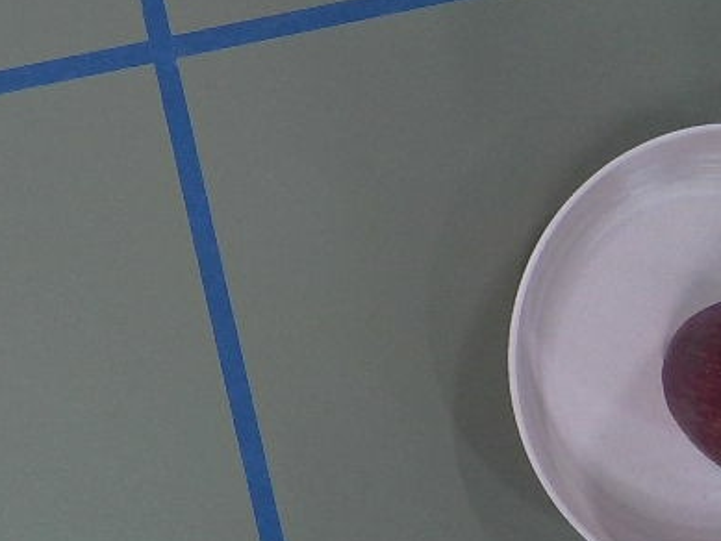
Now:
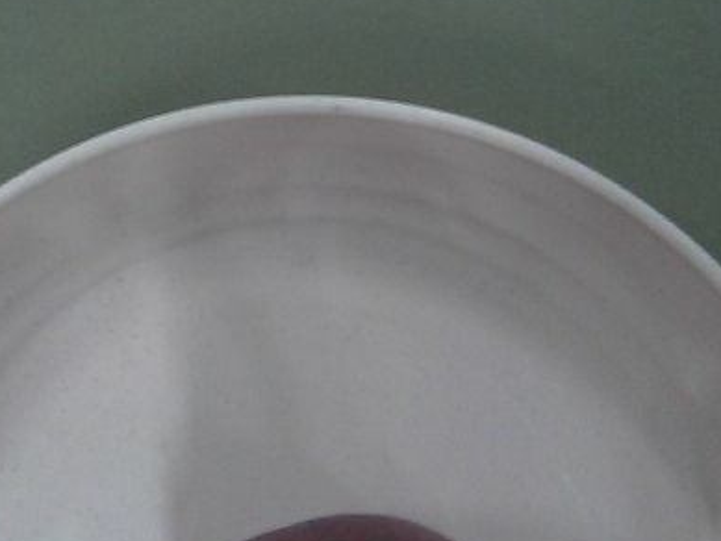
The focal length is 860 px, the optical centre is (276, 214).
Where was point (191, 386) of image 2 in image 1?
[673, 246]
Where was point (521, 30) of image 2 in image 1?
out of view
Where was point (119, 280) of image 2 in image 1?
[648, 196]
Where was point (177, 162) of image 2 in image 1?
[693, 146]
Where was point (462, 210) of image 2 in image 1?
out of view
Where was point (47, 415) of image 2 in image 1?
[610, 254]
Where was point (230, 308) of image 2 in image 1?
[692, 213]
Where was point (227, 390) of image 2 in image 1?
[688, 248]
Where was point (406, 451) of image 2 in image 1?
out of view
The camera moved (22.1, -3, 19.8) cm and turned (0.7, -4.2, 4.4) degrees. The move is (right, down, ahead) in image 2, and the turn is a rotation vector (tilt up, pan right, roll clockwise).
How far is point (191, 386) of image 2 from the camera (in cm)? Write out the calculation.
Same point in image 1: (673, 246)
Lens distortion: small
With the camera's turn undone = (673, 246) rotated by (-0.7, 4.2, -4.4) degrees = (754, 224)
Parallax in x = 754 - 191 = 563 px
Pixels from centre = 754 - 276 = 478 px
Depth = (focal length · move right - pixels from centre · move ahead) / parallax = (860 · 22.1 - 478 · 19.8) / 563 = (19006 - 9464.4) / 563 = 9541.6 / 563 = 16.9 cm
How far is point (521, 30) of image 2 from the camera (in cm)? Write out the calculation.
Same point in image 1: out of view, so can't triangulate
Depth ≈ 17.8 cm
